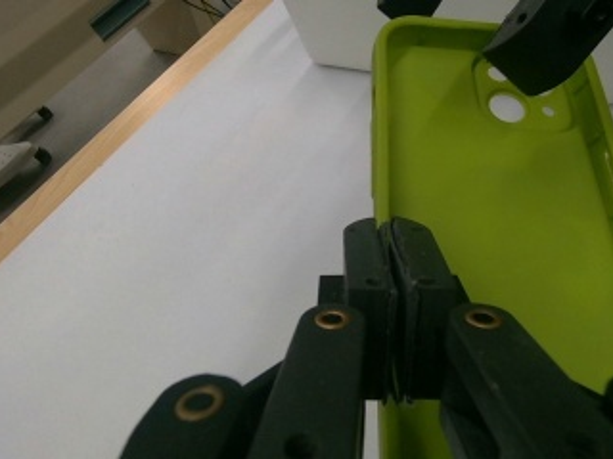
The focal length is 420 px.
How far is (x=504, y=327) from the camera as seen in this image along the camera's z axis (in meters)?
0.06

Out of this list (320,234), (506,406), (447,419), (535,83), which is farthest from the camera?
(320,234)

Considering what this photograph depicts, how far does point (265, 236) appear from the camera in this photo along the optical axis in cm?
28.9

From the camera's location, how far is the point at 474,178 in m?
0.11

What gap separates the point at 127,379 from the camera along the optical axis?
0.863ft

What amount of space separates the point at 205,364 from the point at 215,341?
14 millimetres

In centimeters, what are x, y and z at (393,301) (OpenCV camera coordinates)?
(1.6, 1.3, 7.4)

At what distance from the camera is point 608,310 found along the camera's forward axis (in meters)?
0.09

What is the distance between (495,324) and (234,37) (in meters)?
0.53

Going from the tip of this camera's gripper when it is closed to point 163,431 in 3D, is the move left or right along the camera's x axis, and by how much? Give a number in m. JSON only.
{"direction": "left", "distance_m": 0.037}

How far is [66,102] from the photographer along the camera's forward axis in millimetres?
1946

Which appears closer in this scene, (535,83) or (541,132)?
(535,83)

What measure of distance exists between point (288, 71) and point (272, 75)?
0.051 feet

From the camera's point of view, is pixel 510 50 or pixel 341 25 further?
pixel 341 25

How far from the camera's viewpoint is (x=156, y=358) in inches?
10.41

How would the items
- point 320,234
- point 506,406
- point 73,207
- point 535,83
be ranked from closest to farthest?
point 506,406, point 535,83, point 320,234, point 73,207

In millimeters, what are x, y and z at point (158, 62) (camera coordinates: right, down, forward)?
(-650, -741, 1878)

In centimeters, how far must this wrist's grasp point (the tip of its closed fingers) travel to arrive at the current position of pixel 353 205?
16.8

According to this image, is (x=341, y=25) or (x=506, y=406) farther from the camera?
(x=341, y=25)

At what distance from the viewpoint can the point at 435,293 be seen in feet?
0.23

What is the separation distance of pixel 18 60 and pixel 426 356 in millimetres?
1478

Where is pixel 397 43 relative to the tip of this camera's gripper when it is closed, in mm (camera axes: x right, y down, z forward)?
(10, -67, 21)

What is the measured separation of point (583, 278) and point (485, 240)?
2.5 centimetres

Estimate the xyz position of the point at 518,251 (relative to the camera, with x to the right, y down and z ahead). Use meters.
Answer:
(0.052, 0.005, 0.097)

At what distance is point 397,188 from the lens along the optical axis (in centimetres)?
10.7

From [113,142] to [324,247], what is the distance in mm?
317

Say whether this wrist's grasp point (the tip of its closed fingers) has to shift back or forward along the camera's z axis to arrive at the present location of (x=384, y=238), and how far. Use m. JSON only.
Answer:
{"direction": "back", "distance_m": 0.019}
